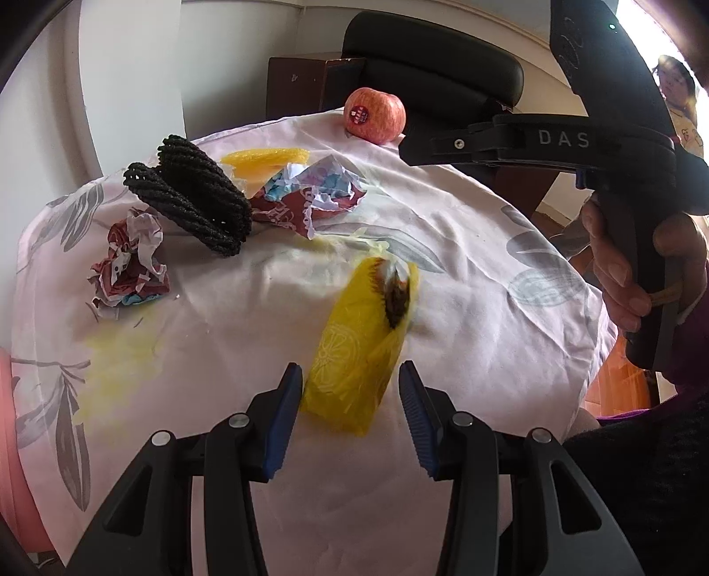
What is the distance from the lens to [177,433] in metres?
0.105

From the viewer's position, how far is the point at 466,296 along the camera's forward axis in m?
0.185

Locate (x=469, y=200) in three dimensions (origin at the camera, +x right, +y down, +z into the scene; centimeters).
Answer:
(12.9, -11.2, 26.8)

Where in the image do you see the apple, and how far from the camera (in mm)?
(375,115), 271 mm

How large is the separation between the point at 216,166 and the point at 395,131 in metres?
0.245

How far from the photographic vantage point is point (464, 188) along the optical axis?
0.272 metres

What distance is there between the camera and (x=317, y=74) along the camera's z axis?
1.806 ft

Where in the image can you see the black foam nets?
(195, 195)

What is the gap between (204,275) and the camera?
16.0 centimetres

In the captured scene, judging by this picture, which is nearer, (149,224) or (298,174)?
(149,224)

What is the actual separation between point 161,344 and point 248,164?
0.162m

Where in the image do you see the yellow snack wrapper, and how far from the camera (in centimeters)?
(361,346), 12.4 centimeters

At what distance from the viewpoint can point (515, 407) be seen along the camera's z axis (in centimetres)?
13.9

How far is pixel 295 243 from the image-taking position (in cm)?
19.0

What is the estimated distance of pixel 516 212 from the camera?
0.840 ft

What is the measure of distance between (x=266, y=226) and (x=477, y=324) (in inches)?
6.48

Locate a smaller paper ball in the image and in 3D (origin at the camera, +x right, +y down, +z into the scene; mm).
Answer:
(129,262), at (-141, -25, 128)

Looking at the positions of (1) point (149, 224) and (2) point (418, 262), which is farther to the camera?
(2) point (418, 262)

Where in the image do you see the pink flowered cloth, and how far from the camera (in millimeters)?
[465, 310], 177 millimeters

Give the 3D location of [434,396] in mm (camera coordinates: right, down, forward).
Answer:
(29, 34, 90)

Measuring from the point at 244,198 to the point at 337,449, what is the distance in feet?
0.484

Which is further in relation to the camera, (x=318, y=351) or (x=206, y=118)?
(x=206, y=118)
